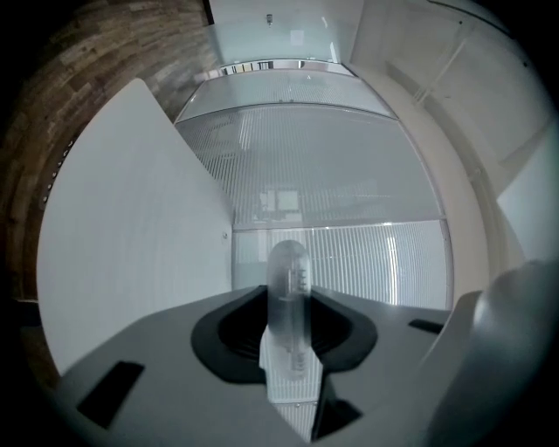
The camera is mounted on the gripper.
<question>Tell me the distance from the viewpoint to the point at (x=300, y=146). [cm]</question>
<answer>73.6 centimetres</answer>
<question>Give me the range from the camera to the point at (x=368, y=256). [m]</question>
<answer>0.588 metres</answer>
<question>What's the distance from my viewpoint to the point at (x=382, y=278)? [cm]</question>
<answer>55.7 centimetres</answer>
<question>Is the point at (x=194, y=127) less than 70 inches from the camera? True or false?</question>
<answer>true</answer>
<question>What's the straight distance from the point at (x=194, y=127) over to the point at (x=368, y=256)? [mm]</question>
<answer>1494 millimetres</answer>
